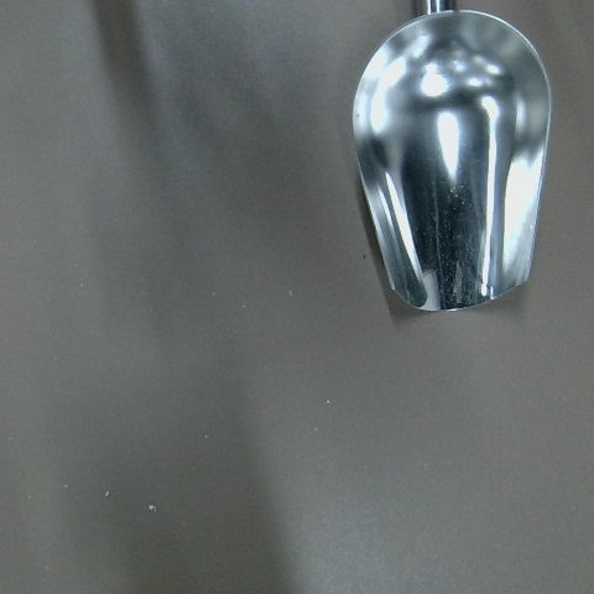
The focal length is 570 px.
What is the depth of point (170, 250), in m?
0.329
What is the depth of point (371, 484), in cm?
30.9
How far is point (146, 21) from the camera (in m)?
0.341
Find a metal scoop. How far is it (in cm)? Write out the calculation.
Position in the image: (452, 99)
Endpoints: (358, 155), (545, 155)
Size in the image = 545 - 358 = 187 px
Real size ≈ 9.1 cm
Depth = focal length * real size / size in the image = 570 * 9.1 / 187 = 27.7 cm
